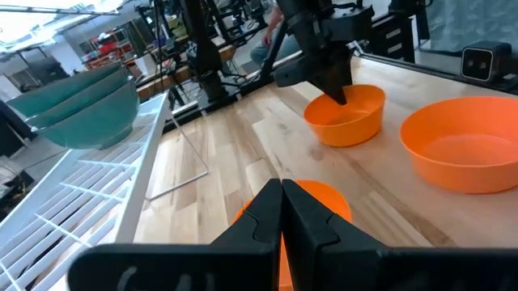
Swinging the camera right or left: which one points it more at the rack at pixel 78,212?
Answer:
left
Would you be wrong to say the orange mini bowl at pixel 459,133 is in neither the centre nor the left of the picture?
Answer:
no
